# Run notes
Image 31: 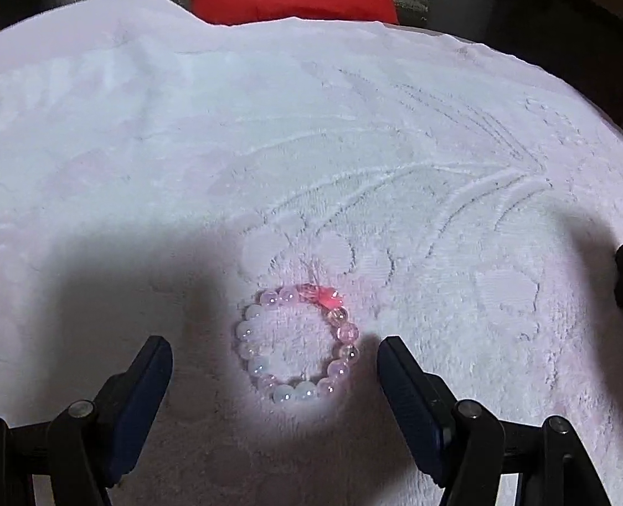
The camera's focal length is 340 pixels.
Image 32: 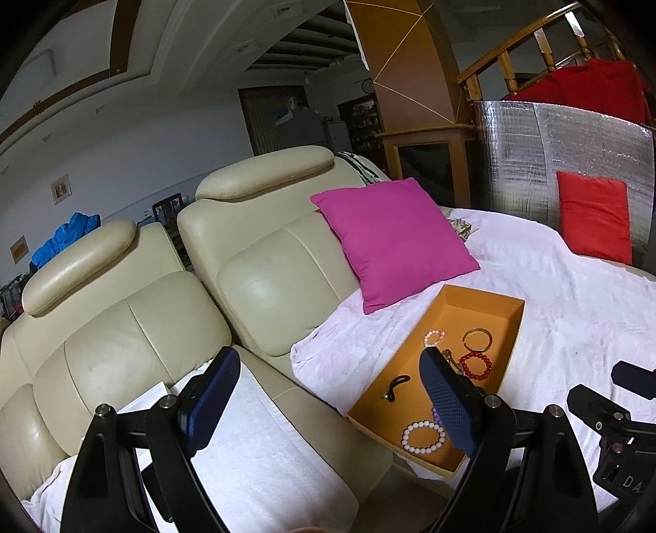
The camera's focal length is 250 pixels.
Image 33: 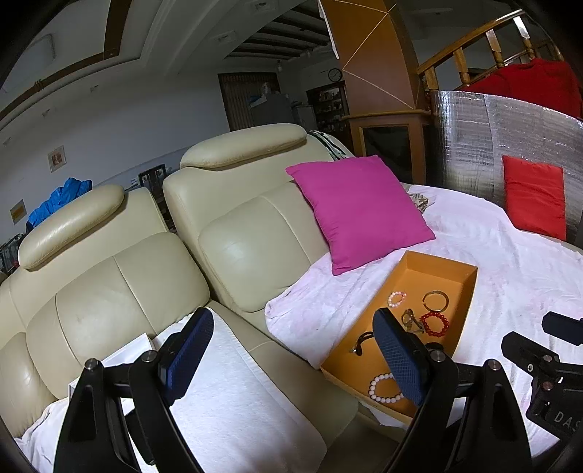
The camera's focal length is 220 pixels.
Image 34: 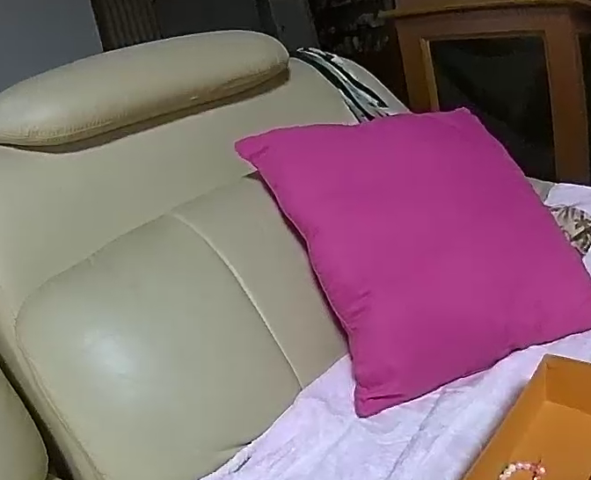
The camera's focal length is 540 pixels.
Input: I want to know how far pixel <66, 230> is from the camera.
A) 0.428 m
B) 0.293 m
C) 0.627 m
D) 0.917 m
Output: C)
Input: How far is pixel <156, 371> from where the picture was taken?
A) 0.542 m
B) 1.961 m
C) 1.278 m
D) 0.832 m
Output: A)
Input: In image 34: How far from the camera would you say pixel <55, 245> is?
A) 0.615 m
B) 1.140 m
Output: A)
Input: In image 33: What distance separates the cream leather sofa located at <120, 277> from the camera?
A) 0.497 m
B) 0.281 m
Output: A)
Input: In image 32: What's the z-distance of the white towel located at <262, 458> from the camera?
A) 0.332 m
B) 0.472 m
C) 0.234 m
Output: A)
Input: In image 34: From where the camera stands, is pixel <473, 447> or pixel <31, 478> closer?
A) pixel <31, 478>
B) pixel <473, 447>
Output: B)
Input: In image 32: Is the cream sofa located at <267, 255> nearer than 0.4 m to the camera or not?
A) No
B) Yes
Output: A)
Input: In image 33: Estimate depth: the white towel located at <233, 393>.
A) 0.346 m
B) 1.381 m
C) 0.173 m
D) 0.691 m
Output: A)
